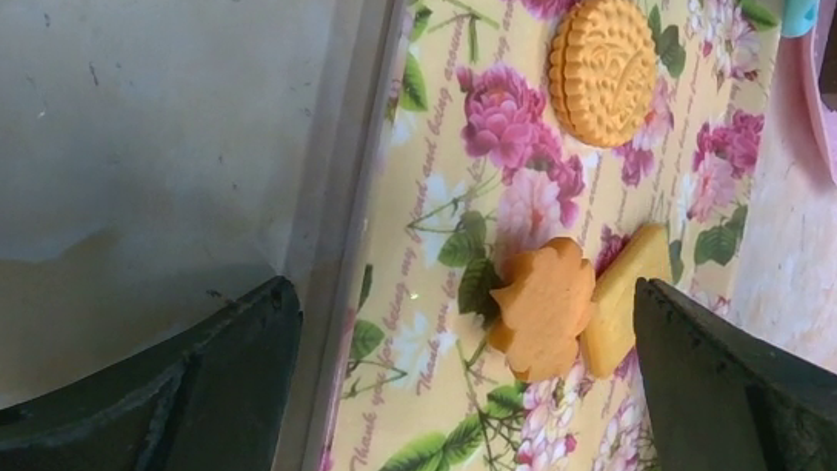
Poking the round orange biscuit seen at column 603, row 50 so it moves away from the image's vertical centre line: left or right side?
Answer: Left
Which way, left or right, would I slide the gripper in a photo edit to move it away from the yellow snack seen at column 645, row 257?
Answer: Left
If you swept your eyes down from the top edge of the picture, which of the yellow snack seen at column 645, row 257 or the round orange biscuit would you come to first?
Answer: The round orange biscuit
